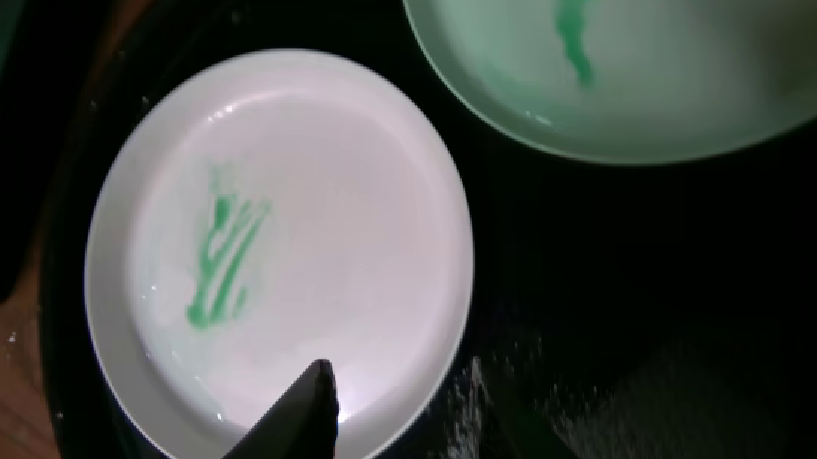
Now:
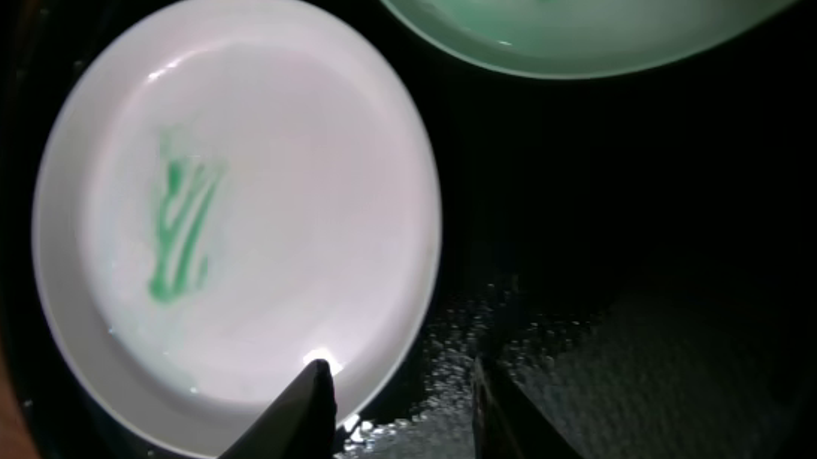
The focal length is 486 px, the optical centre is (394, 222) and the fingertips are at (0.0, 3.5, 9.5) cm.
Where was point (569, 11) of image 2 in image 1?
[608, 99]
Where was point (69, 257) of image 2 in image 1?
[115, 278]
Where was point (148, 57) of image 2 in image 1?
[209, 101]
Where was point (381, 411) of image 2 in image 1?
[401, 456]
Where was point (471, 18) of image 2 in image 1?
[515, 96]
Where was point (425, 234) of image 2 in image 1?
[457, 289]
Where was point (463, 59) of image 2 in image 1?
[506, 134]
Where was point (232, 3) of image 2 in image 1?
[294, 60]
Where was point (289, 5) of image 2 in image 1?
[347, 66]
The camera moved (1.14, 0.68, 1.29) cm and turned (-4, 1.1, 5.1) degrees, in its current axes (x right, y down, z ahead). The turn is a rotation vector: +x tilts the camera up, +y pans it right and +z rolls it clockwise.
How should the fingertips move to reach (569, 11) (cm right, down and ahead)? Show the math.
Same point in image 1: (608, 99)
Lens distortion: small
Corrected for the turn = (608, 99) rotated by (4, -1.1, -5.1) degrees = (588, 45)
Parallax in y = 45 − 11 = 34 px
Pixels from centre = 45 − 222 = -177 px
Depth = (focal length × move down − pixels from centre × move ahead) / parallax = (486 × 0.68 − (-177) × 1.29) / 34 = (330.48 − (-228.33)) / 34 = 558.81 / 34 = 16.4 cm
Right of the camera = (x − centre x) × depth / focal length = (569 − 394) × 16.4 / 486 = 5.9 cm
Down from the camera = (y − centre y) × depth / focal length = (11 − 222) × 16.4 / 486 = -7.1 cm
Offset = (right, down, depth) − fingertips = (5.9, -7.1, 16.4) − (0.0, 3.5, 9.5) = (5.9, -10.6, 6.9) cm
Between the fingers? no
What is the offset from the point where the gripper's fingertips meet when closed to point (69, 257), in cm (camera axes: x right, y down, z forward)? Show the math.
Same point in image 1: (115, 278)
Lens distortion: small
Corrected for the turn = (115, 278) rotated by (4, -1.1, -5.1) degrees = (109, 269)
Parallax in x = 109 − 69 = 40 px
Pixels from centre = 109 − 394 = -285 px
Depth = (focal length × move right − pixels from centre × move ahead) / parallax = (486 × 1.14 − (-285) × 1.29) / 40 = (554.04 − (-367.65)) / 40 = 921.69 / 40 = 23.0 cm
Right of the camera ≈ -15.5 cm
Down from the camera ≈ 1.7 cm
Offset = (right, down, depth) − fingertips = (-15.5, 1.7, 23.0) − (0.0, 3.5, 9.5) = (-15.5, -1.8, 13.5) cm
Between the fingers? no
